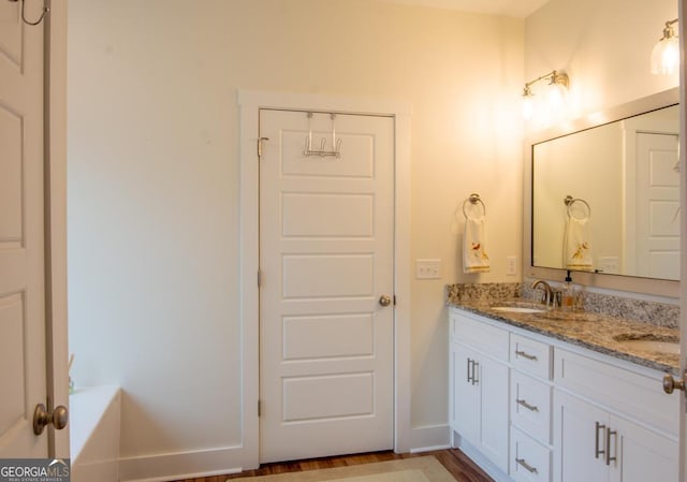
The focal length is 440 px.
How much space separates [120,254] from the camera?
8.03 feet

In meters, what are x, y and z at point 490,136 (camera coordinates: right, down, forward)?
(0.98, -0.69, 2.95)

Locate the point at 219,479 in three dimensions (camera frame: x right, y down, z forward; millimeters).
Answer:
(-701, 1347, 2498)

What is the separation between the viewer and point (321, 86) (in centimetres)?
268

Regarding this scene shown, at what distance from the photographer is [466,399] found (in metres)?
2.68

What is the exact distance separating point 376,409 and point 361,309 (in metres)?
0.64

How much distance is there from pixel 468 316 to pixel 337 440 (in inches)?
43.6

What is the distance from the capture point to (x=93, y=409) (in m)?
2.09

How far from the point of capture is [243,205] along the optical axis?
257cm

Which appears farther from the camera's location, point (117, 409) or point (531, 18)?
point (531, 18)

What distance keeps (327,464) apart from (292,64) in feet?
7.85

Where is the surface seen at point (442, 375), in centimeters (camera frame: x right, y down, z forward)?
(65, 88, 289)

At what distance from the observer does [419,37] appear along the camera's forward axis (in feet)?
9.25

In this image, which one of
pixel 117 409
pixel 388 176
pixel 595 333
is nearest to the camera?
pixel 595 333

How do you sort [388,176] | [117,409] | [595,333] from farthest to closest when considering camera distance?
[388,176]
[117,409]
[595,333]

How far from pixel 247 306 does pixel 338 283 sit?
56 centimetres

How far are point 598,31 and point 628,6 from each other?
7.7 inches

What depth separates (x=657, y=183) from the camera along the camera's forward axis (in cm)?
206

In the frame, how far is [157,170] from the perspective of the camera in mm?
2482

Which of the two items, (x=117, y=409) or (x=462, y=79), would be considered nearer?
(x=117, y=409)

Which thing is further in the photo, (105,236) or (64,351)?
(105,236)

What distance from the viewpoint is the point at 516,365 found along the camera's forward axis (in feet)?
7.31

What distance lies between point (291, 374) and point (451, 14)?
8.18 ft
